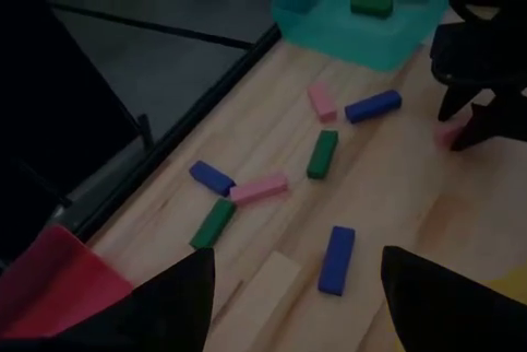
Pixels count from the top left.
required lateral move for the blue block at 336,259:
Right
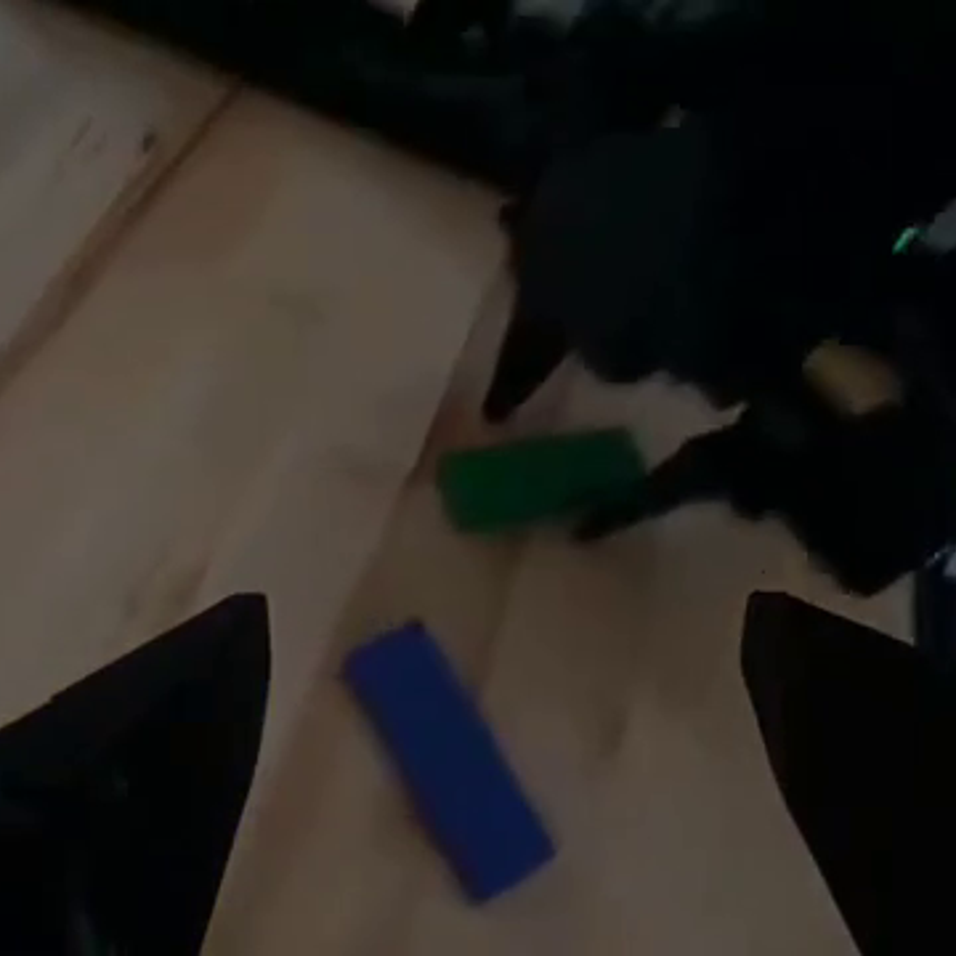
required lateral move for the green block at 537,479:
Right
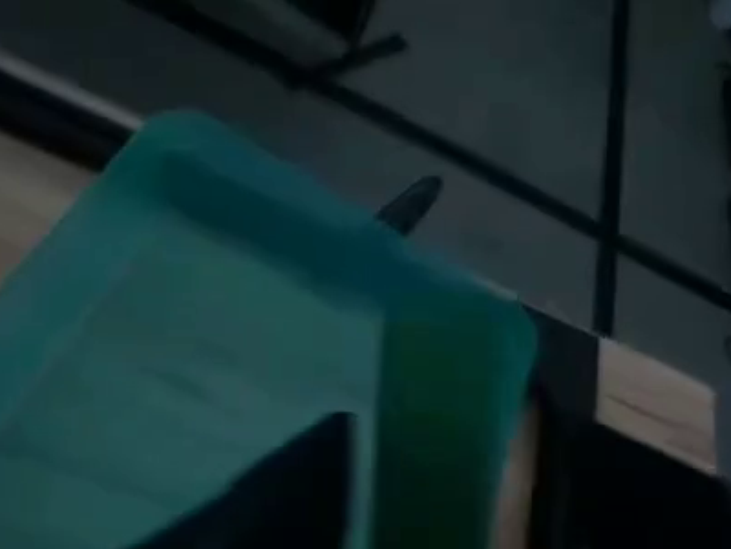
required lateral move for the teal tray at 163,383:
Left
